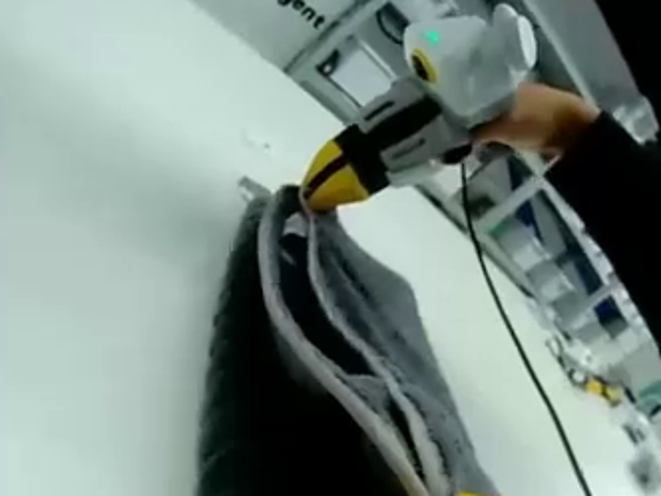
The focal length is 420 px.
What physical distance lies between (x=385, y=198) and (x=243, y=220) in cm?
47.3

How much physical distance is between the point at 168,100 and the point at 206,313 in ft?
0.815

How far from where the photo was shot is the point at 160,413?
0.144 meters

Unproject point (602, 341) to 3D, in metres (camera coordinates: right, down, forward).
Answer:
(2.965, 0.976, 3.855)

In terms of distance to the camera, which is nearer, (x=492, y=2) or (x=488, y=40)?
(x=488, y=40)

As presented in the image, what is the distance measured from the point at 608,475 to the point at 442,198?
87.40 inches

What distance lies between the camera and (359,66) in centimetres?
222.8

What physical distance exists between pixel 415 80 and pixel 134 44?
31.6 centimetres

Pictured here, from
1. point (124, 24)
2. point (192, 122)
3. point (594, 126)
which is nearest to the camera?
point (594, 126)

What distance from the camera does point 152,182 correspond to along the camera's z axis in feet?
0.831

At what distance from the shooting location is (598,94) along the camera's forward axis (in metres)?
2.658

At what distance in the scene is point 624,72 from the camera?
271.8 centimetres

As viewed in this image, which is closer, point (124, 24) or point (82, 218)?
point (82, 218)

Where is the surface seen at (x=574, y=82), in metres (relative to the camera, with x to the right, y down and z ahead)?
(1.385, -1.066, 2.104)

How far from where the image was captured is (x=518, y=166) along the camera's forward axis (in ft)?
9.792

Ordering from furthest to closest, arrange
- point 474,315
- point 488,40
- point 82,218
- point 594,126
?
point 474,315 > point 594,126 > point 488,40 > point 82,218

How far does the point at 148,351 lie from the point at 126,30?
42.2 cm

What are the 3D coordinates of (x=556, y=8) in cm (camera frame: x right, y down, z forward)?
(148.7, -183.6, 240.7)

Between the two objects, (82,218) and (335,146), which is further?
(335,146)

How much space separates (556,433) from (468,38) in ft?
1.728

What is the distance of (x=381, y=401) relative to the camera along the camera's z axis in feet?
0.379

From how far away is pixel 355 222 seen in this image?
0.511 meters

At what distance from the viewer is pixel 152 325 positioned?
17.4cm
